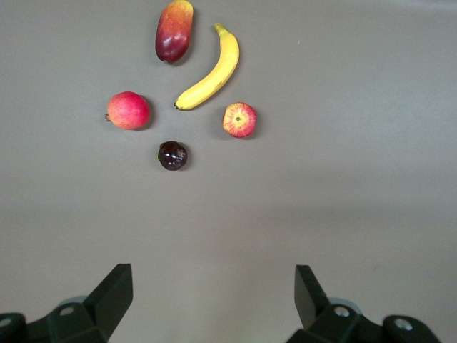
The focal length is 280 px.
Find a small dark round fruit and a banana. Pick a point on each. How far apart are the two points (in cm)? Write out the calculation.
Small dark round fruit: pixel (172, 155), depth: about 55.4 cm
Banana: pixel (201, 92), depth: about 55.2 cm
Gap in the image plane: about 13.8 cm
Depth gap = 55.4 - 55.2 = 0.2 cm
Distance = sqrt(gap in the image plane^2 + depth gap^2) = sqrt(13.8^2 + 0.2^2) = 13.8 cm
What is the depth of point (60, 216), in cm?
62.5
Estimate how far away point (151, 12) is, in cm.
56.9
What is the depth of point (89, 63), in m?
0.58
